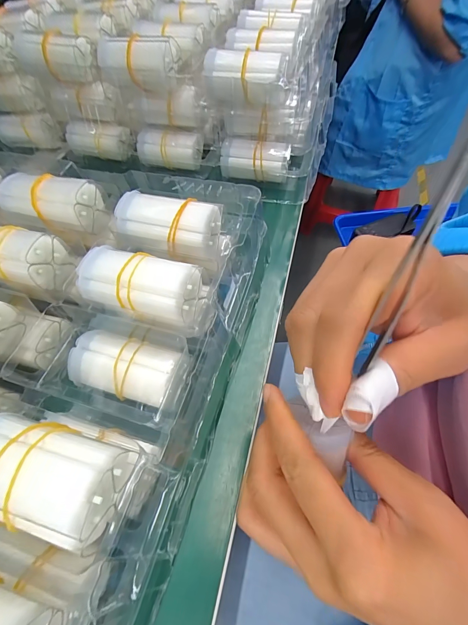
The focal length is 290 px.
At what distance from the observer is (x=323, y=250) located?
48.63 inches

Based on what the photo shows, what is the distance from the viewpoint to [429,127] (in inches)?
33.31

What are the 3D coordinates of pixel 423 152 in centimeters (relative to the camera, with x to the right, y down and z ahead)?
(61.9, -52.1, 95.6)

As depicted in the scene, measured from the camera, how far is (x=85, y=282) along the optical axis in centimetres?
16.8

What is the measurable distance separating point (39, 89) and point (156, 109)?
14.9cm

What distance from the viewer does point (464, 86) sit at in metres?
0.79

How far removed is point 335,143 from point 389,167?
7.40 inches

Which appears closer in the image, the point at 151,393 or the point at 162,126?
the point at 151,393

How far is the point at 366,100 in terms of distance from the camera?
31.41 inches

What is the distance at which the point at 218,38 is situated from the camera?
1.040ft

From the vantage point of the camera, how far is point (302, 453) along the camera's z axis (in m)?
0.13

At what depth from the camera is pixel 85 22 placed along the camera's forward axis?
0.974 ft

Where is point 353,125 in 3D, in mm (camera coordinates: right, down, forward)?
(353, -554, 868)

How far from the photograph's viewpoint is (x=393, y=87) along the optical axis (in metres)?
0.78

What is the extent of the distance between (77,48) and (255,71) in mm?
173

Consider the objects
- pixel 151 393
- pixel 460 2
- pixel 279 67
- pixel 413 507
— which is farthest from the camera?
pixel 460 2

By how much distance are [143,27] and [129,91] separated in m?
0.08

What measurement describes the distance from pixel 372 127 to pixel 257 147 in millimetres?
778

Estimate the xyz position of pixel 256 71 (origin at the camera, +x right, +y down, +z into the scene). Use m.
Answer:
(0.018, -0.197, 0.239)

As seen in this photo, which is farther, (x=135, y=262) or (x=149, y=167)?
(x=149, y=167)

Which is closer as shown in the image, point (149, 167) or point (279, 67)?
point (279, 67)

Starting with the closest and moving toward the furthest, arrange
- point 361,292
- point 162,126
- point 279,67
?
1. point 361,292
2. point 279,67
3. point 162,126

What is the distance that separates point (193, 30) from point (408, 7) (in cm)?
78.5
